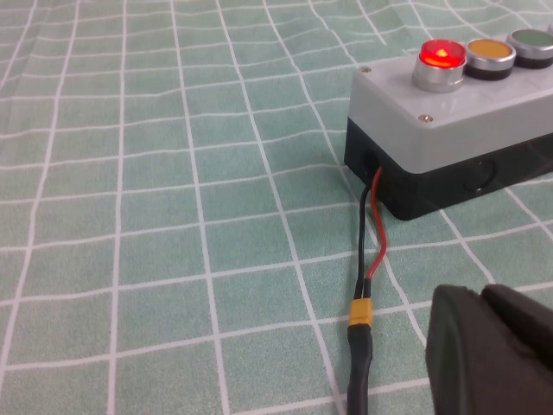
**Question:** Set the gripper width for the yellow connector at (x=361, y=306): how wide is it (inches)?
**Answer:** 0.4 inches

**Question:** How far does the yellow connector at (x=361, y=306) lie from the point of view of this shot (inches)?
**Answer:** 10.0 inches

